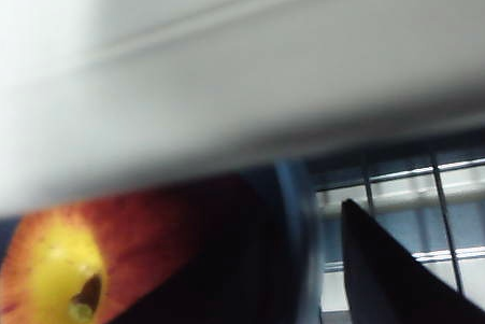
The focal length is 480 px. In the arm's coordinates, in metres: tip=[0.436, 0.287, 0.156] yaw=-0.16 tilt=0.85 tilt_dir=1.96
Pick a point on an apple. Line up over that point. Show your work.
Apple: at (82, 261)
Spot straight below the gripper: (303, 217)
Gap right in the image ≈ -0.047 m
Gap up in the image ≈ -0.011 m
Image right, in the arm's axes = (cos(yaw), sin(yaw)) = (cos(-0.16), sin(-0.16)) = (0.987, -0.159)
Image up, in the arm's axes = (-sin(yaw), cos(yaw)) = (0.159, 0.987)
Move = gap right × image right + gap up × image up = -0.047 × (0.987, -0.159) + (-0.011) × (0.159, 0.987) = (-0.048, -0.003) m
Target = tip + move = (0.436, 0.287) + (-0.048, -0.003) = (0.388, 0.284) m
Length of the move = √((-0.048)² + (-0.003)²) = 0.048 m
Lined up before moving (within 0.02 m)? 0.048 ≥ 0.02, so no
